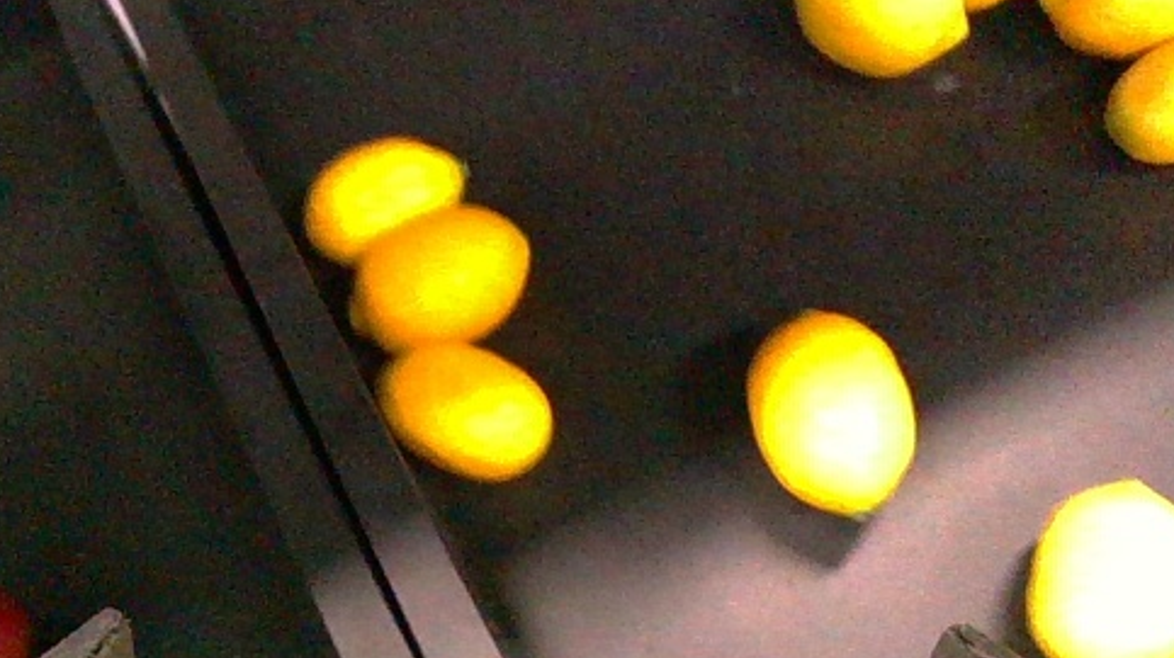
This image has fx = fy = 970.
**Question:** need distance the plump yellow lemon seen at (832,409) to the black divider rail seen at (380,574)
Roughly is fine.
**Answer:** 8 inches.

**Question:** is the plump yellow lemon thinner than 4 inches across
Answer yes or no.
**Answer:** Yes.

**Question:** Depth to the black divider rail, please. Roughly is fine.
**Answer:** 15 inches.

